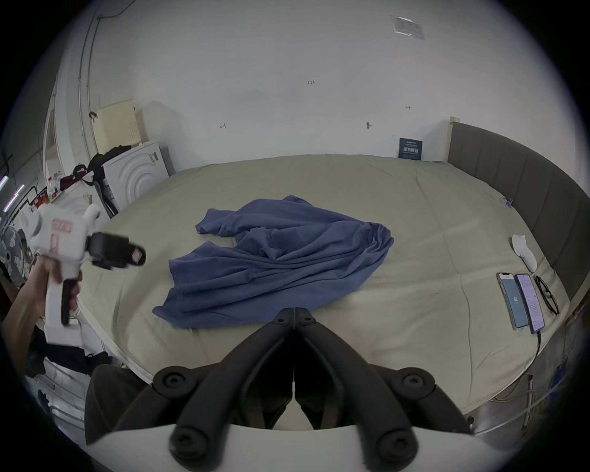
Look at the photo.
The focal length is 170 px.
nearest to cam (the shirt at (x=281, y=256)|the surface at (x=333, y=137)): the shirt at (x=281, y=256)
further back: the surface at (x=419, y=185) or the surface at (x=252, y=123): the surface at (x=252, y=123)
range to the surface at (x=353, y=201): 18.2 inches
